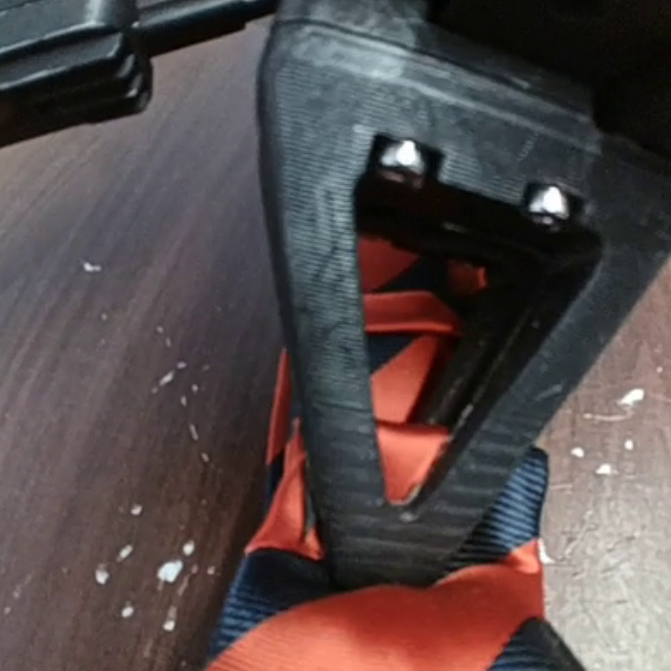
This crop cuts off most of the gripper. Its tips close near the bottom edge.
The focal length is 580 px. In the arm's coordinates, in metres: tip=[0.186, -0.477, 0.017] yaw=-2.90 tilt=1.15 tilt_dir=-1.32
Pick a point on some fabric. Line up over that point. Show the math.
Fabric: pixel (450, 659)
Spot straight below the gripper: (393, 643)
Error right in the picture ~ 0.007 m
Error up in the picture ~ -0.010 m
Picture right, in the arm's axes = (cos(yaw), sin(yaw)) = (cos(-2.90), sin(-2.90)) = (-0.971, -0.239)
Picture up, in the arm's axes = (-sin(yaw), cos(yaw)) = (0.239, -0.971)
Move = error right * picture right + error up * picture up = 0.007 * (-0.971, -0.239) + (-0.010) * (0.239, -0.971) = (-0.009, 0.008) m
New position = tip + move = (0.186, -0.477) + (-0.009, 0.008) = (0.177, -0.469) m
Distance to move = sqrt((-0.009)**2 + 0.008**2) = 0.012 m
Lined up to begin with (within 0.02 m)? 0.012 < 0.02, so yes
